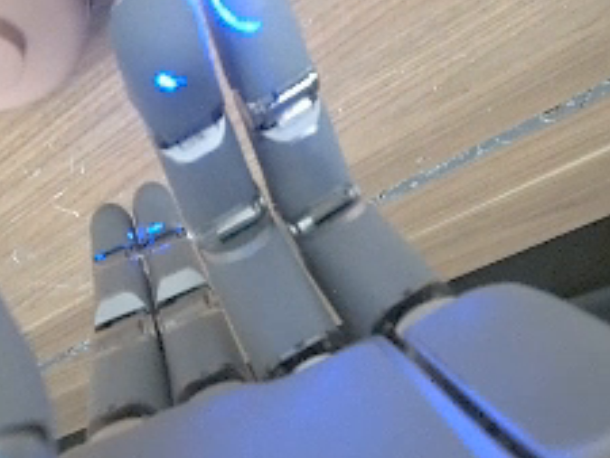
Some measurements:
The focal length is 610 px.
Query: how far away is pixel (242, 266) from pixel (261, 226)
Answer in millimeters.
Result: 9 millimeters or so.
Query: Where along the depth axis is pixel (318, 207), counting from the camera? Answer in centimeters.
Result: Roughly 12.0 centimeters.
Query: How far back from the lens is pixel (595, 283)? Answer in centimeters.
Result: Around 61.8 centimeters.
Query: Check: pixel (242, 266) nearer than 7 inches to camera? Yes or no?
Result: Yes.
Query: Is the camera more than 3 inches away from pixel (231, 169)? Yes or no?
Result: Yes.
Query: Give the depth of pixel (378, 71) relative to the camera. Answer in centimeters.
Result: That's 30.7 centimeters.
